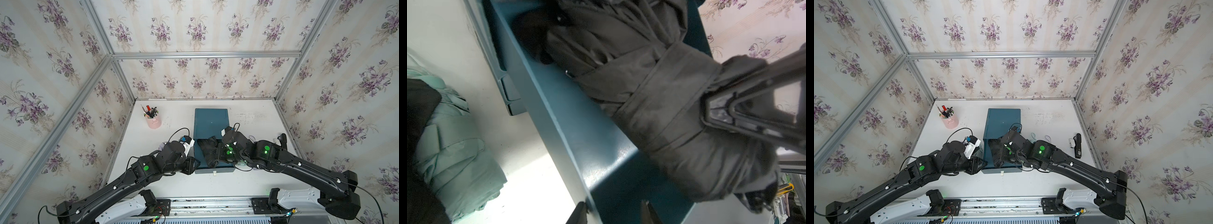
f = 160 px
Along the approach direction, how far must the gripper still advance to reach the mint-green umbrella at pixel (457, 140), in centimetres? Answer in a sentence. Answer: Looking down the gripper's axis, the fingertips are behind the mint-green umbrella at pixel (457, 140) by 8cm.
The mint-green umbrella at pixel (457, 140) right of the gripper? Answer: no
